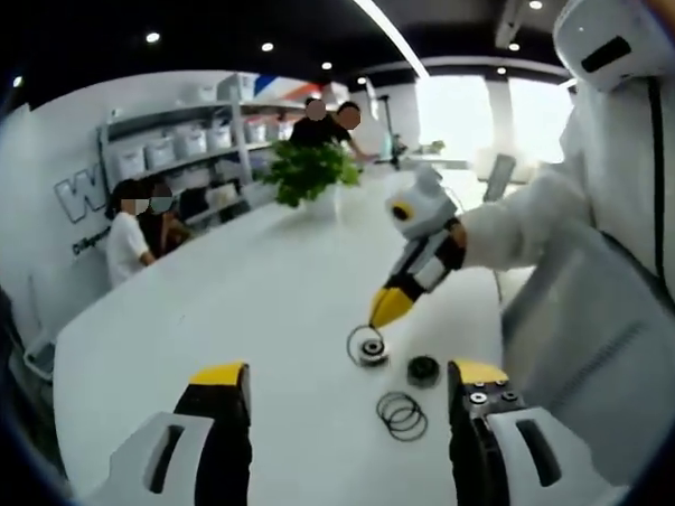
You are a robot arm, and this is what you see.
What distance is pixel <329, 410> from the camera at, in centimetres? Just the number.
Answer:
23.4
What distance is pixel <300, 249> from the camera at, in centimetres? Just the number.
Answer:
67.9
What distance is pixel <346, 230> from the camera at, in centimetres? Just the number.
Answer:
76.3
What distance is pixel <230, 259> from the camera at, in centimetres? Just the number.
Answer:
70.1
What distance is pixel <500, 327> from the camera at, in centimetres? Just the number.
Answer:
28.9
